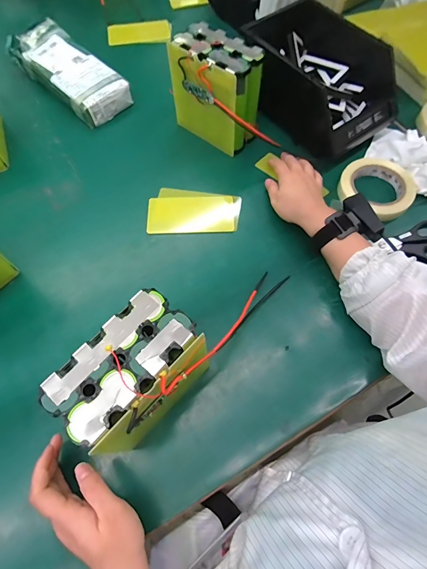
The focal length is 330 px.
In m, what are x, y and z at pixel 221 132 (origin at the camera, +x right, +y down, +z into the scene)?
(0.013, -0.255, 0.553)

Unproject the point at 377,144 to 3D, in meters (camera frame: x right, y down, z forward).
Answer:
(0.289, -0.246, 0.576)

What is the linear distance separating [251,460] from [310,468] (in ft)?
0.299

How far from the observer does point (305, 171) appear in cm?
50.9

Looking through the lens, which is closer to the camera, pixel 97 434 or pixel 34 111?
pixel 97 434

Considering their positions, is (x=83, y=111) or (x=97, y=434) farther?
(x=83, y=111)

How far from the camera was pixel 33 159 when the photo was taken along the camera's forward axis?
0.581m

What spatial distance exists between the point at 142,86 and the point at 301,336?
589 mm

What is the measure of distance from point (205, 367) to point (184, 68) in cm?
44.4

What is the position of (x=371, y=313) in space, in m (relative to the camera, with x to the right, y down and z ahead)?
(0.192, 0.035, 0.393)

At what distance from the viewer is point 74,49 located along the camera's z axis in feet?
2.096

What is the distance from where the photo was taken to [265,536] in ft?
0.846

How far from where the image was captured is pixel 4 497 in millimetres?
371

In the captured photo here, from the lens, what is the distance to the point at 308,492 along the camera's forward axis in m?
0.274

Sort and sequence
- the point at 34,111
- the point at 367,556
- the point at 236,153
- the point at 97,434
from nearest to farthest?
the point at 367,556 → the point at 97,434 → the point at 236,153 → the point at 34,111

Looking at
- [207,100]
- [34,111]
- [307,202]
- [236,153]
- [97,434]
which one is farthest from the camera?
[34,111]

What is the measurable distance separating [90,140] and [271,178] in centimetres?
33.9

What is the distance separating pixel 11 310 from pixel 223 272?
1.020 feet

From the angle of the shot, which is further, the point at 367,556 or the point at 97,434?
the point at 97,434

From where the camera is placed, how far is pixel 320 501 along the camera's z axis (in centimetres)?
25.9

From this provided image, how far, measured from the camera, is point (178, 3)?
771 millimetres

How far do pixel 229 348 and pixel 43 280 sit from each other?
300 mm

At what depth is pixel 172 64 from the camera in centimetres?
51.2
